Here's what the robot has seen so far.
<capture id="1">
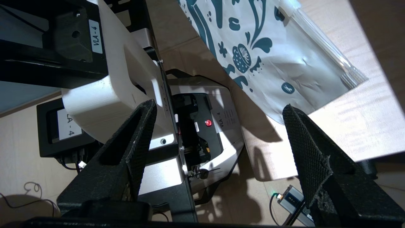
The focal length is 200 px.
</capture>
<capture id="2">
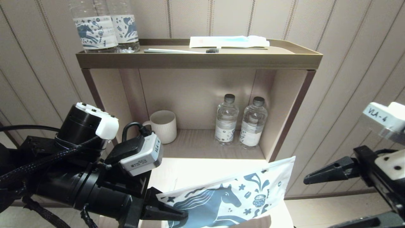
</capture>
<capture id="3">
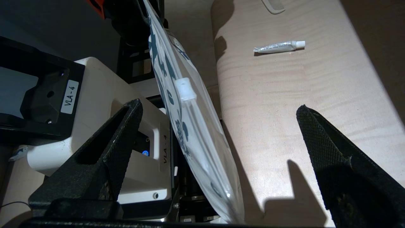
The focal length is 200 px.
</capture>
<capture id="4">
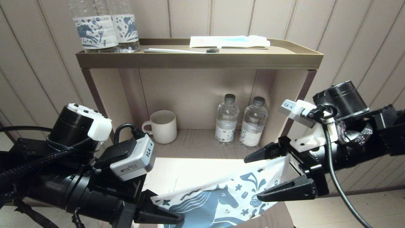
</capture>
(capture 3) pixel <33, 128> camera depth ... 18.5 centimeters
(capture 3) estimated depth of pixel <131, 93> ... 32.9 centimeters
